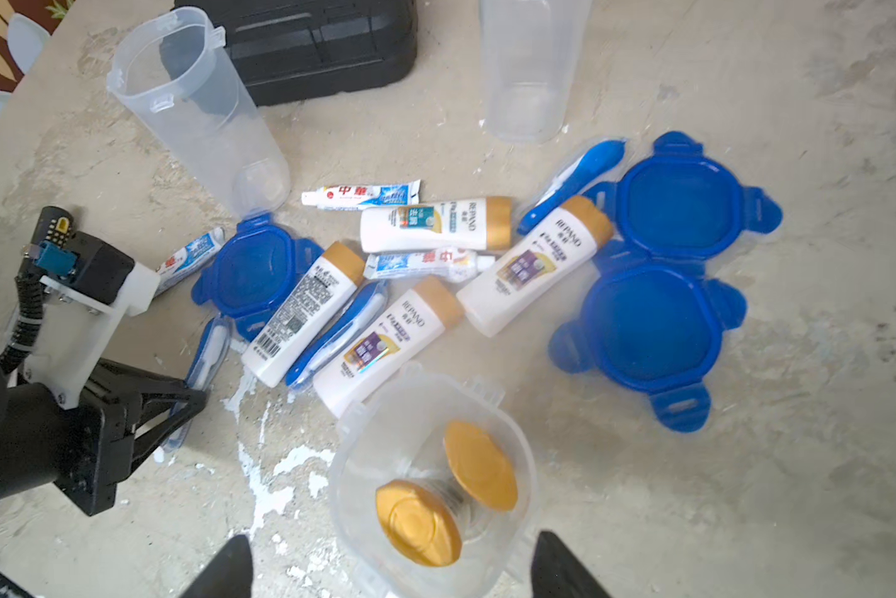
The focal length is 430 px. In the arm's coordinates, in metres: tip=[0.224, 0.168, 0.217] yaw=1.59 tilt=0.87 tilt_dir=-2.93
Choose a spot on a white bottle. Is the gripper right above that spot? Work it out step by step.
White bottle: at (573, 231)
Going straight down, the gripper lands at: (439, 532)
Offset right in the image ≈ 0.093 m
Offset up in the image ≈ 0.180 m
Image right, in the arm's axes = (cos(yaw), sin(yaw)) = (cos(1.59), sin(1.59)) = (-0.019, 1.000)
Image up, in the arm's axes = (-sin(yaw), cos(yaw)) = (-1.000, -0.019)
Move = offset right * image right + offset up * image up = 0.093 * (-0.019, 1.000) + 0.180 * (-1.000, -0.019) = (-0.182, 0.090) m
Goal = tip + move = (0.224, 0.168) + (-0.182, 0.090) = (0.042, 0.258) m
Length of the move = sqrt((-0.182)^2 + 0.090^2) = 0.203 m
Lined up (within 0.02 m)? 0.203 >= 0.02, so no
